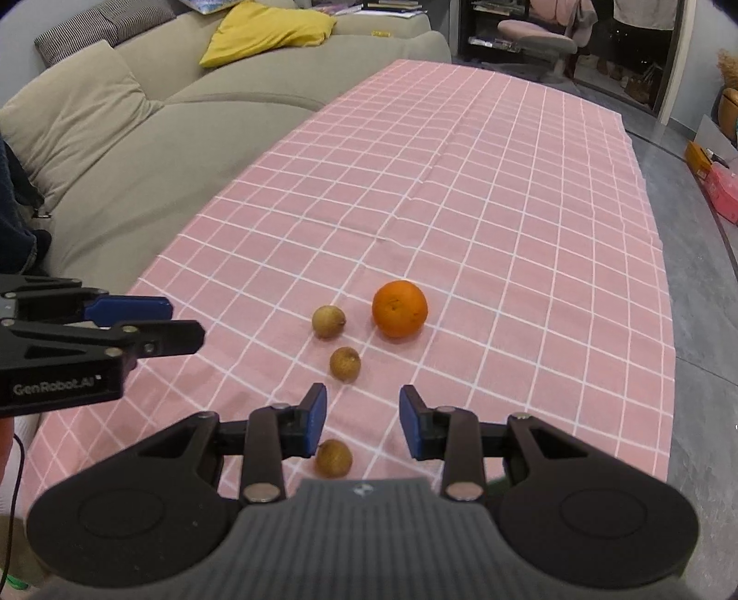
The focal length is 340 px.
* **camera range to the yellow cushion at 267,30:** 0.867m.
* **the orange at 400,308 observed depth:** 0.261m.
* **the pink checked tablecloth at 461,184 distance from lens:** 0.397m.
